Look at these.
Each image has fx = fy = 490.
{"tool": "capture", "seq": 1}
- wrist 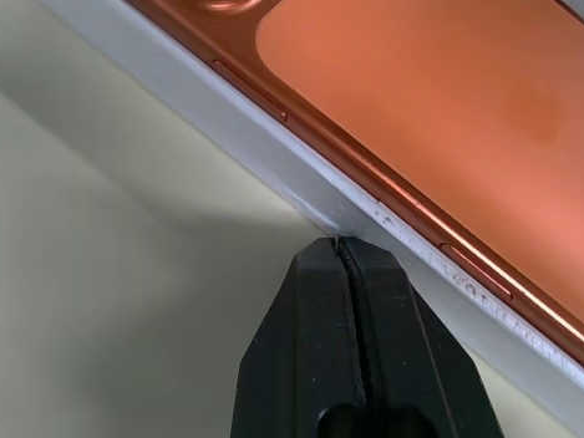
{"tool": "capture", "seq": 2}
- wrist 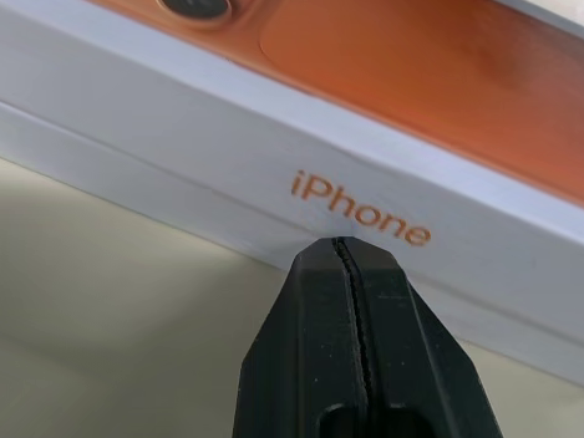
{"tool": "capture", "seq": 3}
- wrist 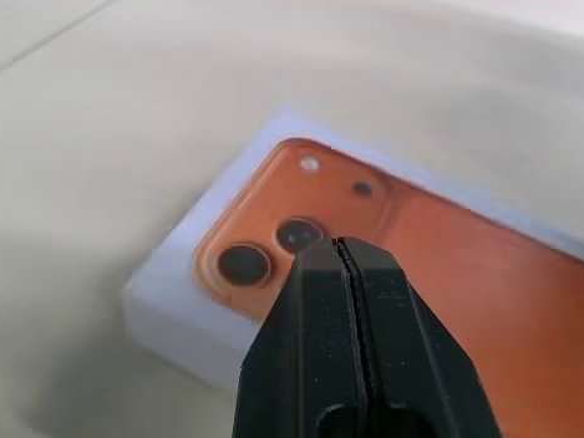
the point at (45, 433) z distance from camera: 12.9 centimetres
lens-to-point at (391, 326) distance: 6.5 centimetres
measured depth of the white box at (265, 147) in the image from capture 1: 9.1 centimetres
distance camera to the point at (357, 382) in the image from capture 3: 6.1 centimetres
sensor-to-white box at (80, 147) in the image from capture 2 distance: 9.9 centimetres
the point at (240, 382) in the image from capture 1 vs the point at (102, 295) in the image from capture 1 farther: the point at (102, 295) in the image from capture 1
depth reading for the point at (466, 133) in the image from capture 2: 8.9 centimetres
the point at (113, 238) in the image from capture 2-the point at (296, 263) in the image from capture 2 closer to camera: the point at (296, 263) in the image from capture 2
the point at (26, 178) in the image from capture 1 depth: 9.5 centimetres
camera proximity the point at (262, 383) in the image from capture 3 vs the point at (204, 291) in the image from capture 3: the point at (262, 383) in the image from capture 3
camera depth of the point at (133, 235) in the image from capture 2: 11.4 centimetres
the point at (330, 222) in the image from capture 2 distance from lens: 9.4 centimetres
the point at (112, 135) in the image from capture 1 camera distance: 10.0 centimetres
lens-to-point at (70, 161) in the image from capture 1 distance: 9.7 centimetres
